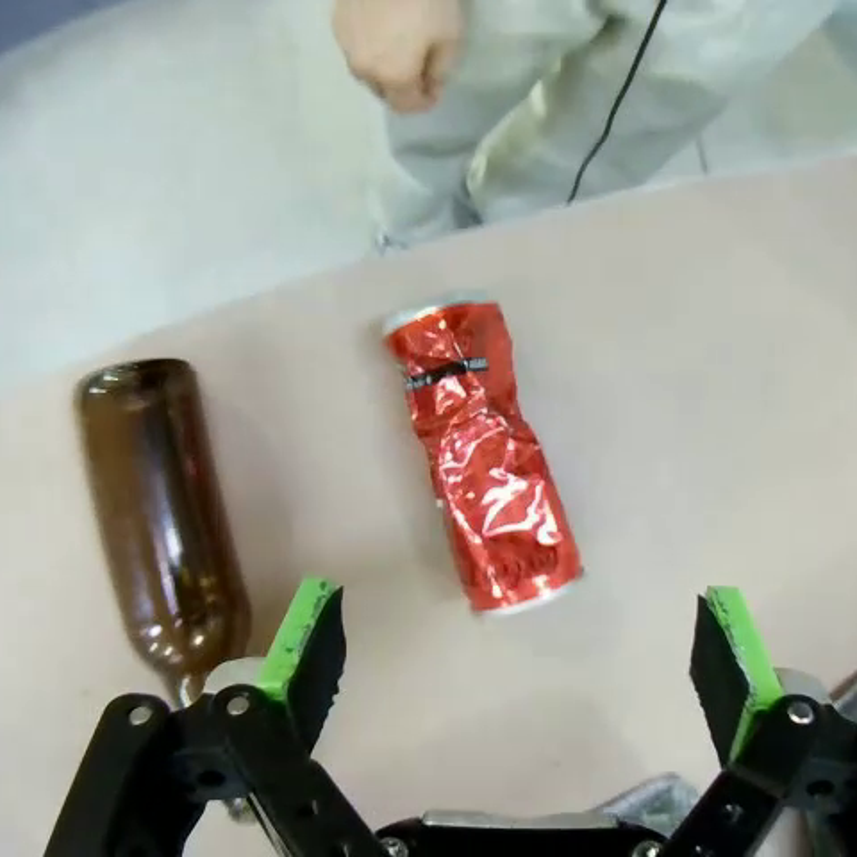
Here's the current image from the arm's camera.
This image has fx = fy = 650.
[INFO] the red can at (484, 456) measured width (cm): 4.3
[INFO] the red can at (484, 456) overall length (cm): 11.9
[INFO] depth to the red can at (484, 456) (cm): 24.4
